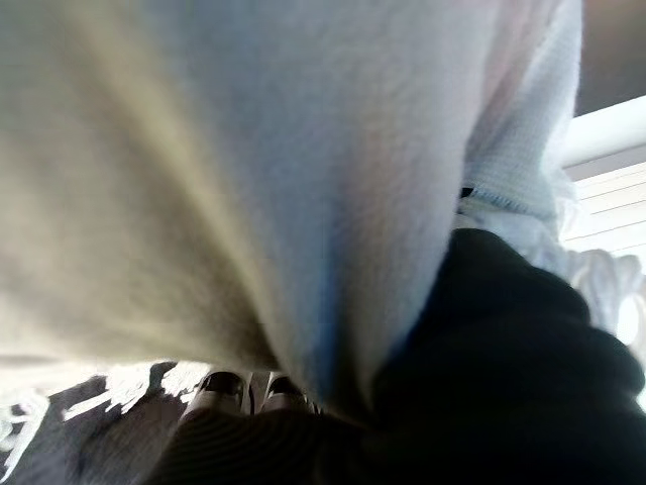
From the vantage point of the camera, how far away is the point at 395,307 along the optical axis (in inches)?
2.06

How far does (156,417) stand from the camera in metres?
0.37

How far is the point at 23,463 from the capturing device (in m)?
0.29

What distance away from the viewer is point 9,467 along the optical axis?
282mm

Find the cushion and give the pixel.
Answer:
(201, 153)
